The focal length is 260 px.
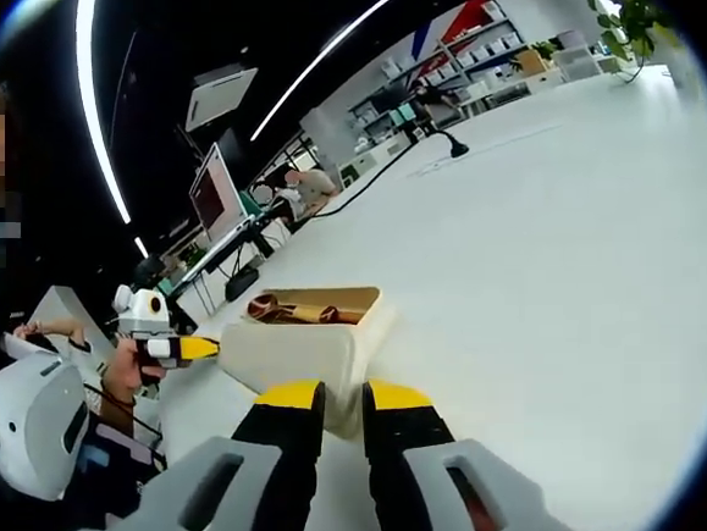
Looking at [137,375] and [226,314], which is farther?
[226,314]

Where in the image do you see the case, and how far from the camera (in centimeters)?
[311,338], 15.0 centimeters

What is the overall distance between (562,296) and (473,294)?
0.180 feet

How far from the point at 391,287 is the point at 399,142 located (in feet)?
13.23

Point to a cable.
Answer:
(385, 169)

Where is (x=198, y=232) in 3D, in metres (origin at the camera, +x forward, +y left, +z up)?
(5.047, 3.497, 0.750)

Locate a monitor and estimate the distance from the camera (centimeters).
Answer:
[213, 193], 69.1 centimeters

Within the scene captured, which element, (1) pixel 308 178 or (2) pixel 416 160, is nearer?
(2) pixel 416 160

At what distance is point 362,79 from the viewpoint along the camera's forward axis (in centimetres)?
441.1

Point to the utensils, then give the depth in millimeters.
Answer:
[286,310], 246 millimeters

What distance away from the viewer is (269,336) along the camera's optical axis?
7.33 inches

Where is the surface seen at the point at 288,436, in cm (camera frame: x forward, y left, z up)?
(6.5, 1.9, -5.3)

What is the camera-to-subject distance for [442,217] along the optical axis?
25.1cm

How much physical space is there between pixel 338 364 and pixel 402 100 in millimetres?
4105

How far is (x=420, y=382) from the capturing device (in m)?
0.11

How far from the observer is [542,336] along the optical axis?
88 millimetres

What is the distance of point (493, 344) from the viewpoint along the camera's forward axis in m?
0.10

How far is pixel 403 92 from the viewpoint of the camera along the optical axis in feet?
10.53

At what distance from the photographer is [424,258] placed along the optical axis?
0.21m

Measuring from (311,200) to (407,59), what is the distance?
398.6 cm

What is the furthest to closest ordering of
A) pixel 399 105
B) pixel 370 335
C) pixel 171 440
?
1. pixel 399 105
2. pixel 171 440
3. pixel 370 335
